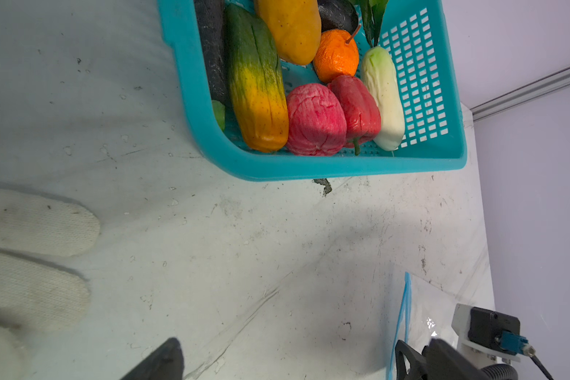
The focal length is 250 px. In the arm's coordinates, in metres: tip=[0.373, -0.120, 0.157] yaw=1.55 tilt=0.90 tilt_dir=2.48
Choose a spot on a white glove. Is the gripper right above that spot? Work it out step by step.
White glove: pixel (22, 222)
Going straight down, the gripper lands at: (203, 311)
Offset right in the picture: about -0.108 m
Offset up in the picture: about 0.057 m
Picture right, in the arm's axes = (cos(yaw), sin(yaw)) = (cos(1.55), sin(1.55)) = (0.021, 1.000)
Picture up, in the arm's axes = (-sin(yaw), cos(yaw)) = (-1.000, 0.021)
Move = offset right * picture right + offset up * picture up = -0.108 * (0.021, 1.000) + 0.057 * (-1.000, 0.021) = (-0.059, -0.107) m
Target = tip + move = (0.373, -0.120) + (-0.059, -0.107) = (0.314, -0.227) m
Length of the move = sqrt((-0.059)^2 + (-0.107)^2) = 0.122 m
Lined up (within 0.02 m)? 0.122 >= 0.02, so no
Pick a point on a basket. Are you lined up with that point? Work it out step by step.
Basket: pixel (305, 171)
Going straight down, the gripper lands at: (203, 311)
Offset right in the picture: about 0.024 m
Offset up in the picture: about 0.086 m
Picture right, in the arm's axes = (cos(yaw), sin(yaw)) = (cos(1.55), sin(1.55)) = (0.021, 1.000)
Picture up, in the arm's axes = (-sin(yaw), cos(yaw)) = (-1.000, 0.021)
Move = offset right * picture right + offset up * picture up = 0.024 * (0.021, 1.000) + 0.086 * (-1.000, 0.021) = (-0.085, 0.026) m
Target = tip + move = (0.373, -0.120) + (-0.085, 0.026) = (0.288, -0.094) m
Length of the move = sqrt((-0.085)^2 + 0.026^2) = 0.089 m
Lined up (within 0.02 m)? 0.089 >= 0.02, so no
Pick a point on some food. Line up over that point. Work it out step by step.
Food: pixel (316, 117)
Going straight down, the gripper lands at: (203, 311)
Offset right in the picture: about 0.066 m
Offset up in the picture: about 0.156 m
Picture right, in the arm's axes = (cos(yaw), sin(yaw)) = (cos(1.55), sin(1.55)) = (0.021, 1.000)
Picture up, in the arm's axes = (-sin(yaw), cos(yaw)) = (-1.000, 0.021)
Move = offset right * picture right + offset up * picture up = 0.066 * (0.021, 1.000) + 0.156 * (-1.000, 0.021) = (-0.155, 0.069) m
Target = tip + move = (0.373, -0.120) + (-0.155, 0.069) = (0.218, -0.051) m
Length of the move = sqrt((-0.155)^2 + 0.069^2) = 0.170 m
Lined up to begin with (within 0.02 m)? 0.170 >= 0.02, so no
